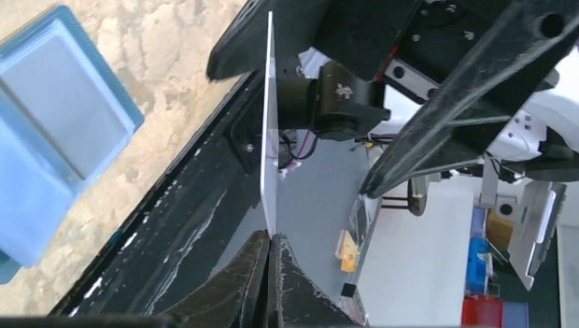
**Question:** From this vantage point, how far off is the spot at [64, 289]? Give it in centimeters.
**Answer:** Roughly 28.9 cm.

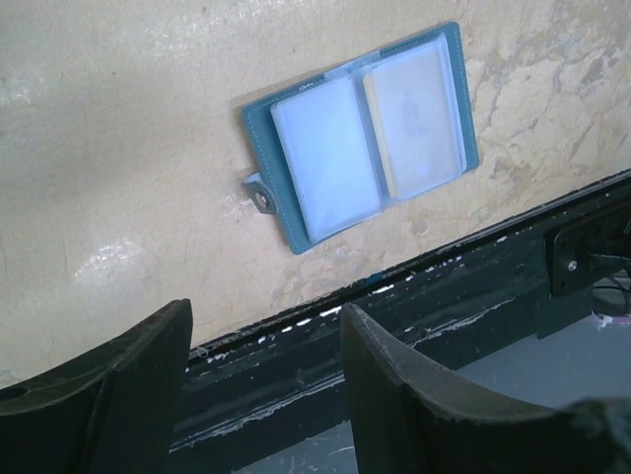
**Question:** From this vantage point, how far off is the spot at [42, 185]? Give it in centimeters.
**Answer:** Roughly 23.0 cm.

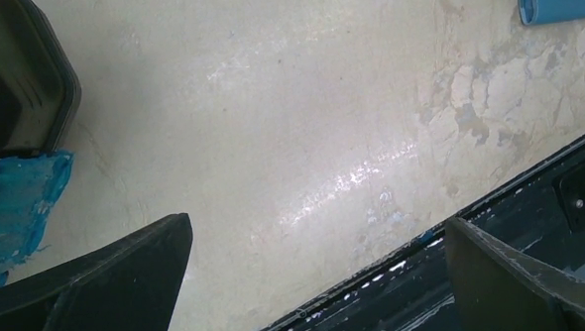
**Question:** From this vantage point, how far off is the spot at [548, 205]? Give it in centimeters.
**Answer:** Roughly 44.5 cm.

